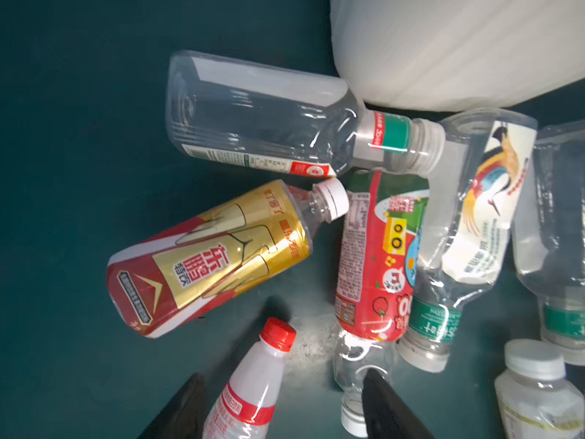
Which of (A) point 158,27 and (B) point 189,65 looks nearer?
(B) point 189,65

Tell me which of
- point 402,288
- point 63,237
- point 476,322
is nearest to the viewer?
point 402,288

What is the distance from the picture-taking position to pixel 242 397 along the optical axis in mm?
195

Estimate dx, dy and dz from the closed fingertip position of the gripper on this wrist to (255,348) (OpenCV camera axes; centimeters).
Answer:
(-2.8, 5.0, 12.0)

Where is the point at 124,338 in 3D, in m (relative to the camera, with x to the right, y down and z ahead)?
(-0.160, 0.106, 0.222)

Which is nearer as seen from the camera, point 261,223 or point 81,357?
point 261,223

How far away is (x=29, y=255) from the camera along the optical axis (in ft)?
0.69

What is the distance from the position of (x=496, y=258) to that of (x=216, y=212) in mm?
222

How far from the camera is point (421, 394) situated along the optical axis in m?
0.26

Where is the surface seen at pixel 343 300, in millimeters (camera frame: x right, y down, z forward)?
(42, 64, 203)

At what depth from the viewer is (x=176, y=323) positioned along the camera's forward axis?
0.555 feet

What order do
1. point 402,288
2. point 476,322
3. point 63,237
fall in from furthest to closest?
point 476,322 > point 63,237 > point 402,288

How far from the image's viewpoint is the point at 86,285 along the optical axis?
0.711 feet

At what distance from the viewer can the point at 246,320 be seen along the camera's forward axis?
0.23m

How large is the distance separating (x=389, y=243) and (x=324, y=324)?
0.355 feet

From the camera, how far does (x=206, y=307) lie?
0.17 m

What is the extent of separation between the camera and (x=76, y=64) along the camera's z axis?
0.21m

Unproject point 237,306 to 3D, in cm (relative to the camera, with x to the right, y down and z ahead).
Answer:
(-5.4, 7.9, 23.2)

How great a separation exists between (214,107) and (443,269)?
21.0 cm

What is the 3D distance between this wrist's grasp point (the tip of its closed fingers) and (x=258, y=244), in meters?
0.09

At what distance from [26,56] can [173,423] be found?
0.979 ft

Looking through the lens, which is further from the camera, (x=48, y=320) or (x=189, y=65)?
(x=48, y=320)

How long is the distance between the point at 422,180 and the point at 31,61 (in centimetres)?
33.3

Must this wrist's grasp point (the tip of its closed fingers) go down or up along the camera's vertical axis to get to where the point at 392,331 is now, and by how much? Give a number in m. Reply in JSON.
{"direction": "down", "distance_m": 0.025}

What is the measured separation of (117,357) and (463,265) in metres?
0.32

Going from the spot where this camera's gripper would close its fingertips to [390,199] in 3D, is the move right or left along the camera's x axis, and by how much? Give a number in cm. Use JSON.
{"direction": "right", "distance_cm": 7.6}

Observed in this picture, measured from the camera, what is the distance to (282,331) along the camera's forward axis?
0.21 m
